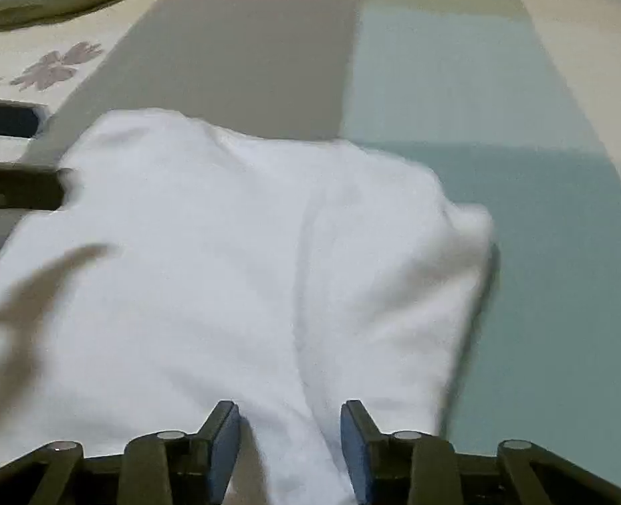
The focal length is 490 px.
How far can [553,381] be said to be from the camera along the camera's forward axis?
186mm

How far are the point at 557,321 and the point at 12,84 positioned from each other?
614 mm

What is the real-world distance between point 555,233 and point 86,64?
50.3 cm

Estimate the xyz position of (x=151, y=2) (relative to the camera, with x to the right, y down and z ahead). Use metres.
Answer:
(-0.220, -0.360, 0.621)

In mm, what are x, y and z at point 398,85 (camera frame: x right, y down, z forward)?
(68, -129, 368)

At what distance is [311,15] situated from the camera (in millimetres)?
499

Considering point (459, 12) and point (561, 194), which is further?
point (459, 12)

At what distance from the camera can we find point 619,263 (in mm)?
224

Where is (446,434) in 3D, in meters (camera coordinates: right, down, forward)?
(0.051, 0.067, 0.173)

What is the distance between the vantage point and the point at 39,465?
74 mm

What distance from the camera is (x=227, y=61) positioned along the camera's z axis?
43.7cm

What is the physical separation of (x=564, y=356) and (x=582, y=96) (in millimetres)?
252

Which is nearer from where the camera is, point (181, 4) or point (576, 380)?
point (576, 380)

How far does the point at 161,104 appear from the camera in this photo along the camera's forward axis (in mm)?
395

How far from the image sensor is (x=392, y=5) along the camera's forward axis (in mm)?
502

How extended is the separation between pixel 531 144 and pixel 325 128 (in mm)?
139

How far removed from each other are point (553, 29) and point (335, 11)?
23.4 centimetres

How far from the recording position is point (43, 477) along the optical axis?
0.227 ft

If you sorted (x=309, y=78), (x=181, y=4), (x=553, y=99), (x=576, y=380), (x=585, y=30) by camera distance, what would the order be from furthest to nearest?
(x=181, y=4)
(x=585, y=30)
(x=309, y=78)
(x=553, y=99)
(x=576, y=380)

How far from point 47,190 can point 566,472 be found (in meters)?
0.217

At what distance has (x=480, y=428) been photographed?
6.94 inches

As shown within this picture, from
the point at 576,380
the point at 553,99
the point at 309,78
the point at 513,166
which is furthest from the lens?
the point at 309,78

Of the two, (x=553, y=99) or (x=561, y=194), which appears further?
(x=553, y=99)
